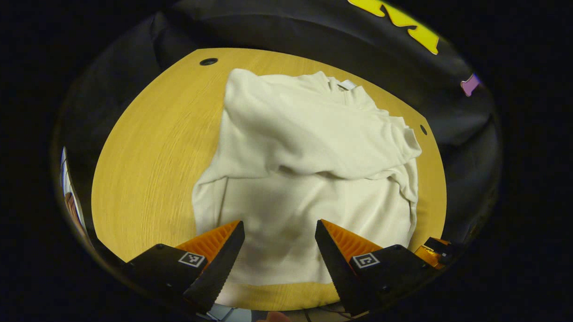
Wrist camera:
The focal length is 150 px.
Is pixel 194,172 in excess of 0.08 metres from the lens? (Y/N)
Y.
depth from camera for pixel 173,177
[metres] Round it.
0.18 metres.
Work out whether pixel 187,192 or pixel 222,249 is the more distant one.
Pixel 187,192.
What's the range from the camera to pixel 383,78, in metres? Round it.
0.39 metres.
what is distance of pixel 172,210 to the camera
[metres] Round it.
0.16 metres.
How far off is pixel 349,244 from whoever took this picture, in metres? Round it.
0.09 metres.
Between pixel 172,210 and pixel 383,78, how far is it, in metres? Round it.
0.73 metres.
